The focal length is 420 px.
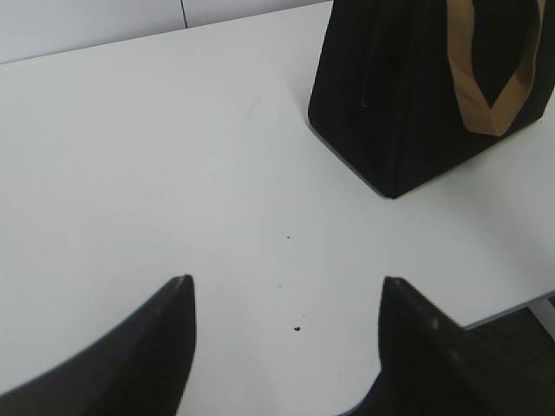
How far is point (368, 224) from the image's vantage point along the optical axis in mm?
402

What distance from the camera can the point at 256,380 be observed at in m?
0.31

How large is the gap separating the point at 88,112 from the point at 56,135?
5.1 centimetres

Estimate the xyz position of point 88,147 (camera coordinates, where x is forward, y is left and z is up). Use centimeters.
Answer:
(47.7, 21.3, 5.4)

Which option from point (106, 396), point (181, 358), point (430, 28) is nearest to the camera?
point (106, 396)

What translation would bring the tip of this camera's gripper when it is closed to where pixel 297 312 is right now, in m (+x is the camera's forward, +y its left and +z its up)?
(0.223, -0.012, -0.061)

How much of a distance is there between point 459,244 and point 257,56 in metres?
0.39

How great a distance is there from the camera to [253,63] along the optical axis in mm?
600

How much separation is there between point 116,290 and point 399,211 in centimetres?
26.6

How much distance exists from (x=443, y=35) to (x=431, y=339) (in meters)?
0.29

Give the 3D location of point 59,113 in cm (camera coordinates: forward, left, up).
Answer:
(52.0, 26.7, 10.1)

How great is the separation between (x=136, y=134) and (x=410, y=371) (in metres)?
0.46

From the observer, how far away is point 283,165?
1.499 feet

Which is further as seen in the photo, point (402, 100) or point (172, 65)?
point (172, 65)

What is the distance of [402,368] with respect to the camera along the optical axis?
3.88 inches

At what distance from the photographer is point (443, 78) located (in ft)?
1.13

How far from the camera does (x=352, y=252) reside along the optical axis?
1.248ft

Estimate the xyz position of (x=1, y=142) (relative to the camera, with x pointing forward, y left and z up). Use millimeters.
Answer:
(482, 313, 60)

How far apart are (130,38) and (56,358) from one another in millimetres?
491

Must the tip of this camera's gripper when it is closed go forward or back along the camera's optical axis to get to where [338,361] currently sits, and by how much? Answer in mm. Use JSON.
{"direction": "forward", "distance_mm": 197}

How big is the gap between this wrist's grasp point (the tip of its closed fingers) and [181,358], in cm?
3.1

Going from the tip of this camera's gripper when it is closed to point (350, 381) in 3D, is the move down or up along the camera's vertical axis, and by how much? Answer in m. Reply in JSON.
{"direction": "down", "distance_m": 0.101}

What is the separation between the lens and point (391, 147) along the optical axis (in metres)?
0.39

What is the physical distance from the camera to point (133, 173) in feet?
1.47

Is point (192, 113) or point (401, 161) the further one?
point (192, 113)

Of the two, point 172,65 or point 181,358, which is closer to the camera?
point 181,358

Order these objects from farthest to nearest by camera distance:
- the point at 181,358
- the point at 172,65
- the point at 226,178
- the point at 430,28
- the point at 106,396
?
the point at 172,65 → the point at 226,178 → the point at 430,28 → the point at 181,358 → the point at 106,396
